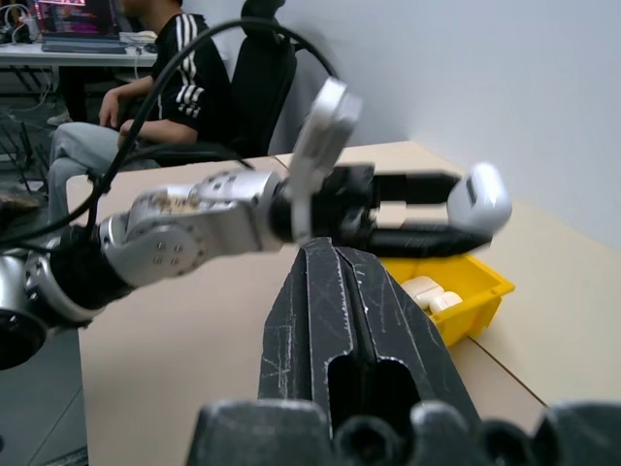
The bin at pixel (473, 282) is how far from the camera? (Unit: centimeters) 43.5 centimeters
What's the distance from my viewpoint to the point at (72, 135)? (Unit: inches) 43.2 inches
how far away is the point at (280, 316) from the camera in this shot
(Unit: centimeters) 6.7 centimeters
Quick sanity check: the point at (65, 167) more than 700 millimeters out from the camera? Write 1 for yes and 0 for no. 1
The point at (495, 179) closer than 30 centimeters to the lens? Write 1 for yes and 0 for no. 1
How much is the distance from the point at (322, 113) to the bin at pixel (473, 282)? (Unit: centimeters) 32.0 centimeters
